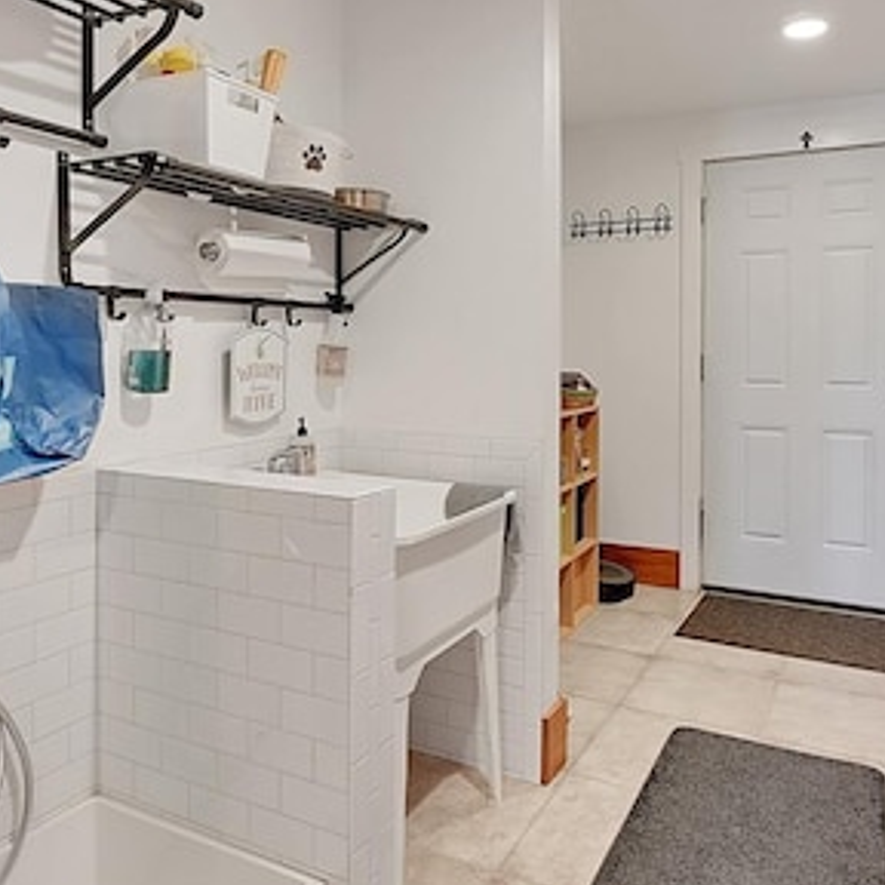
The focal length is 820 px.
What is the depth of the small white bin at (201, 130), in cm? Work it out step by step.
Endpoints: (110, 101), (272, 136)
True span ≈ 32.8 cm
Span in pixels = √((272 − 110)² + (136 − 101)²) = 166 px
Distance from the camera = focal length × true span ÷ span in pixels = 820 × 32.8 ÷ 166 = 162.0 cm
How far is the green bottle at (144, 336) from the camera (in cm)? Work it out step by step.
Endpoints: (150, 290), (146, 395)
True span ≈ 22.1 cm
Span in pixels = √((150 − 146)² + (395 − 290)²) = 105 px
Distance from the camera = focal length × true span ÷ span in pixels = 820 × 22.1 ÷ 105 = 172.6 cm
